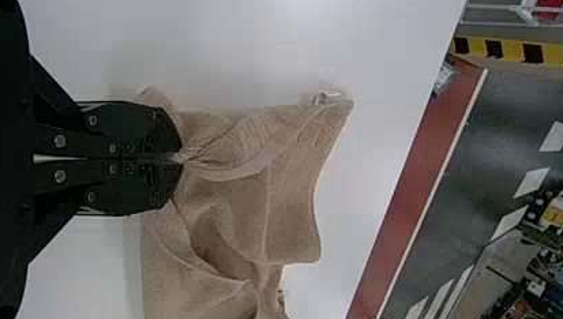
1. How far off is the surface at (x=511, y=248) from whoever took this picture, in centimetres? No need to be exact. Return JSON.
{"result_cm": 703}
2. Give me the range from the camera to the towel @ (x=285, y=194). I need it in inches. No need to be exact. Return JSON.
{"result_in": 14}
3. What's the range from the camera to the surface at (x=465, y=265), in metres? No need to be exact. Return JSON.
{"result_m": 5.18}
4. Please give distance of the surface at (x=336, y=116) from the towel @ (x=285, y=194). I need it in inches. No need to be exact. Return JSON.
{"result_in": 4}
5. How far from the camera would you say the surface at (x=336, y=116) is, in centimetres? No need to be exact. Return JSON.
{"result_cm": 35}
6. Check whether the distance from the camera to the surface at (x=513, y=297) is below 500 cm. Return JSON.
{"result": false}
